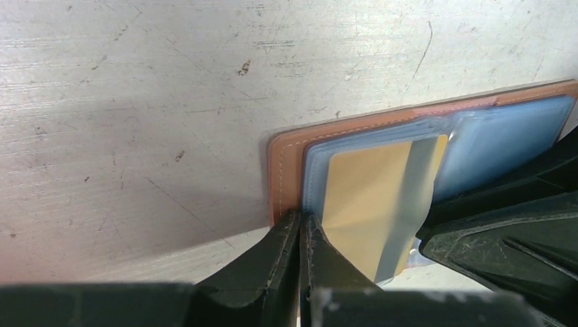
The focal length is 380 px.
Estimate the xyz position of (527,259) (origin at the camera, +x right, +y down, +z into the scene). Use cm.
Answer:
(10.6, 4.3, 15.7)

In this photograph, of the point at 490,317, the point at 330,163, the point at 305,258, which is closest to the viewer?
the point at 490,317

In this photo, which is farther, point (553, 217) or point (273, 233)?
point (553, 217)

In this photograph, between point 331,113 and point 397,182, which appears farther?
point 397,182

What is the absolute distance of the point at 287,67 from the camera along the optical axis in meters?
0.115

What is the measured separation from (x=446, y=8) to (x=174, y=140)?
0.098 meters

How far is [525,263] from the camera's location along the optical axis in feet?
0.518

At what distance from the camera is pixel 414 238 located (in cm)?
18.3

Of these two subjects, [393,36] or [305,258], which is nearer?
[305,258]

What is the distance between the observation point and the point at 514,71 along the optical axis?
15.4 cm

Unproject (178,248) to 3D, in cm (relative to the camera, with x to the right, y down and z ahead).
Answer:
(-4.1, 3.2, 14.0)

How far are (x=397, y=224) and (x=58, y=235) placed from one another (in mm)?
133

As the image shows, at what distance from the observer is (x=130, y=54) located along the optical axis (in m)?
0.097

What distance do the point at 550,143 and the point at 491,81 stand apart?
63 mm

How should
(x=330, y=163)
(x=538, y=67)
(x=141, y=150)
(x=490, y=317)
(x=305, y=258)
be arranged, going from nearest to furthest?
1. (x=490, y=317)
2. (x=305, y=258)
3. (x=141, y=150)
4. (x=330, y=163)
5. (x=538, y=67)

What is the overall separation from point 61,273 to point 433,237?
0.471 feet

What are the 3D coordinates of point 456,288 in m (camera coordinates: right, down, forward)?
(0.123, 0.092, 0.264)

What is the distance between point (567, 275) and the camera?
15.6 centimetres

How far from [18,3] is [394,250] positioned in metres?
0.166

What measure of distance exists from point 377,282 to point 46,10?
6.87 inches

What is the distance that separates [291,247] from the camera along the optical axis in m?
0.101

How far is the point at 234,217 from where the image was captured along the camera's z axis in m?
0.141

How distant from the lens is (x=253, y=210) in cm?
14.3
